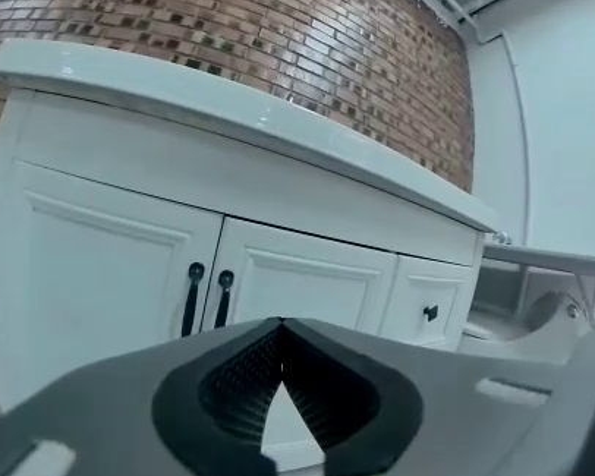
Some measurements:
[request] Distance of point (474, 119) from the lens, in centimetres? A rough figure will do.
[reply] That's 126 cm.
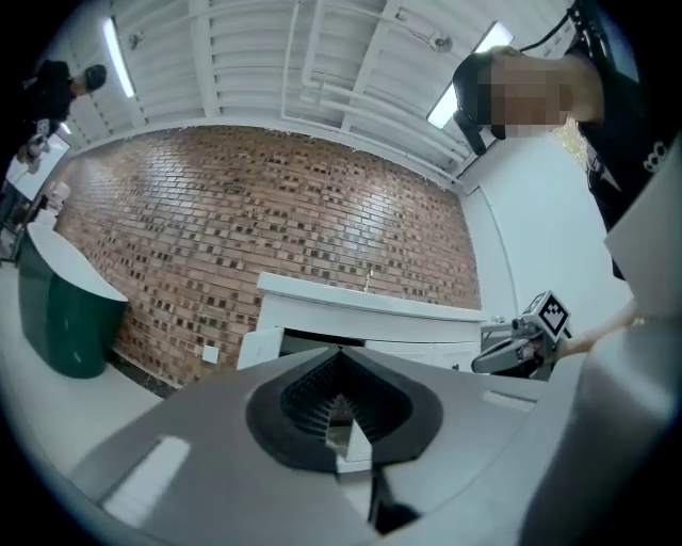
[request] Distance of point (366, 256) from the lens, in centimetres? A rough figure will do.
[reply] That's 114 cm.
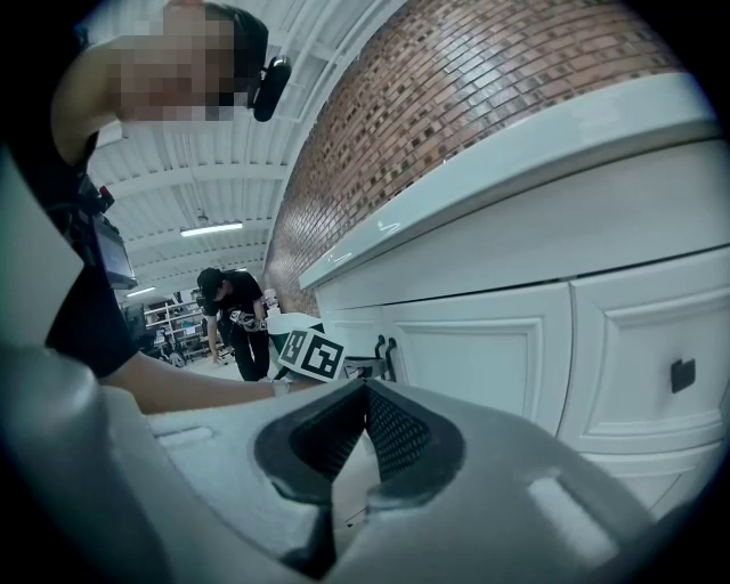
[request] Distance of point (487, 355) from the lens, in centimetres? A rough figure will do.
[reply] That's 19 cm.
